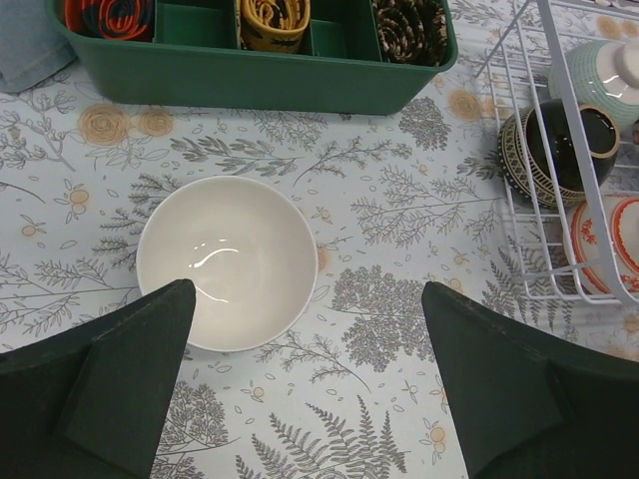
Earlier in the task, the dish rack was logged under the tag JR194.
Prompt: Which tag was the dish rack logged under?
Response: JR194

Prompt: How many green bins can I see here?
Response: There is one green bin.

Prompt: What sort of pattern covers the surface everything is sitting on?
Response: Grey plants and tan flowers on white

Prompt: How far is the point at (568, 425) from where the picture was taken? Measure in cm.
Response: ~6.6 cm

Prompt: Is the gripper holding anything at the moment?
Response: No, its jaws are open and nothing is between them.

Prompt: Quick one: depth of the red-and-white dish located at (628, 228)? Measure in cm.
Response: ~34.8 cm

